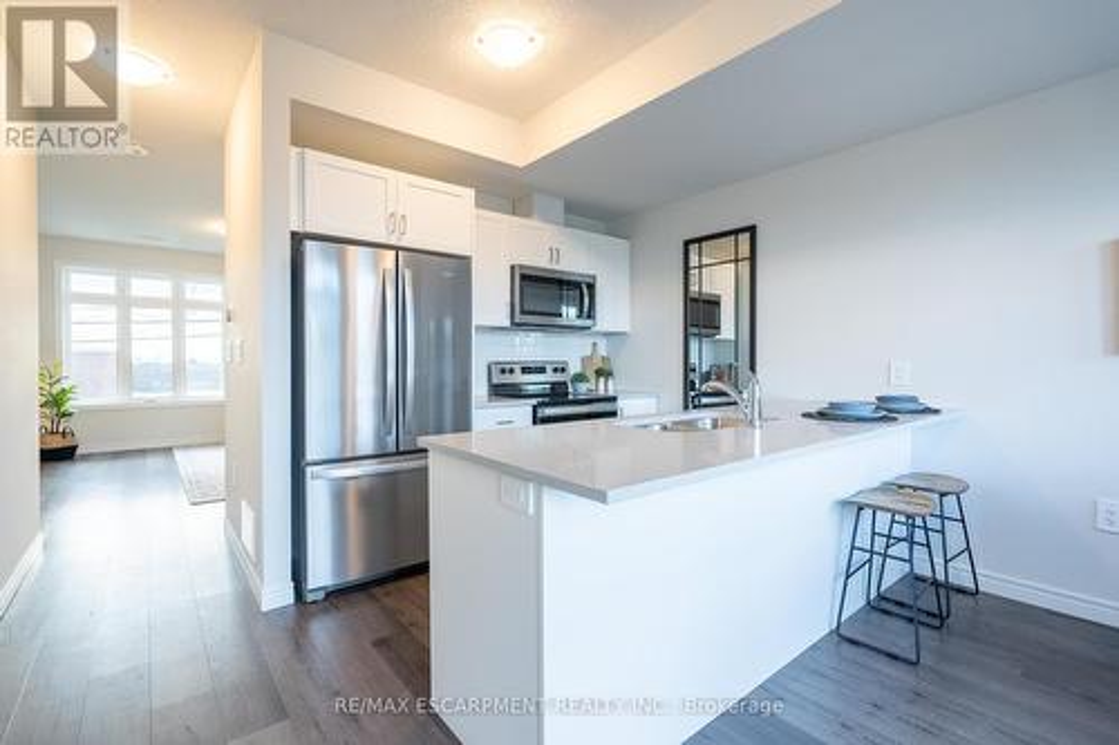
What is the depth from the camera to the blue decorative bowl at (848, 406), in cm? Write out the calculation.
Opposite edges: (826, 406), (876, 407)
True size across the view: about 23.4 cm
Size in the image = sqrt((876 - 826)^2 + (407 - 406)^2) = 50 px
Focal length: about 520 px
Depth = focal length * true size / size in the image = 520 * 23.4 / 50 = 243.4 cm
